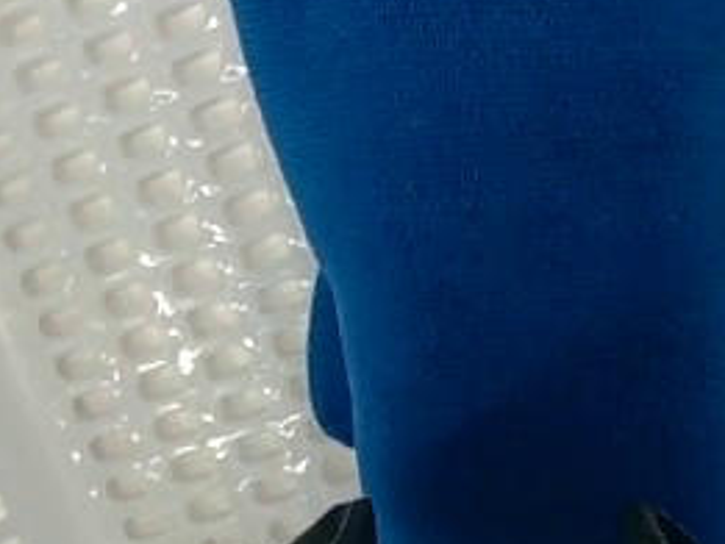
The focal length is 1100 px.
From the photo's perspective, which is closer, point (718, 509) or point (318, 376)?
point (718, 509)

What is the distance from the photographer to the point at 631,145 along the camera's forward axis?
13.8 cm

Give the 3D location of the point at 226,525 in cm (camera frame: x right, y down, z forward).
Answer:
(-2.9, 5.5, 23.8)

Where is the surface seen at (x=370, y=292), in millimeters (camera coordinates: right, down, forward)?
(1, 3, 151)

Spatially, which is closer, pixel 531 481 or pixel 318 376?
pixel 531 481

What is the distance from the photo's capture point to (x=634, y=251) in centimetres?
14.0

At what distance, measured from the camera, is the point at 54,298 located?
239mm

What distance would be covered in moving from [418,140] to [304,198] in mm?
22

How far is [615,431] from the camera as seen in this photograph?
0.474 ft

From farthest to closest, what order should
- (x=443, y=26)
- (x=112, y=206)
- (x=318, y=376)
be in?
(x=112, y=206), (x=318, y=376), (x=443, y=26)

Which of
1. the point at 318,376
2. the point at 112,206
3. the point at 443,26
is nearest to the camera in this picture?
the point at 443,26

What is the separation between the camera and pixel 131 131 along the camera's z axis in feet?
0.758

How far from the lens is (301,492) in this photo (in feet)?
0.765

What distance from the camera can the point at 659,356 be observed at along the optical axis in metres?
0.142

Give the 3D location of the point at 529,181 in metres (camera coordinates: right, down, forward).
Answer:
(0.021, -0.011, 0.140)

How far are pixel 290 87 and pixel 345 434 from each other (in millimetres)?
76

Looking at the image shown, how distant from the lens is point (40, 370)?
0.242 metres

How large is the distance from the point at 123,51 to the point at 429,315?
110 mm

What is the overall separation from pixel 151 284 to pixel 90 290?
0.53 inches

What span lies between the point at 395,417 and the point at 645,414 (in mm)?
35

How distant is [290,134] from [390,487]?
0.051m

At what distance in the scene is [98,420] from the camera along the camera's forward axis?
9.49 inches

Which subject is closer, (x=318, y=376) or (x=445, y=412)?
(x=445, y=412)
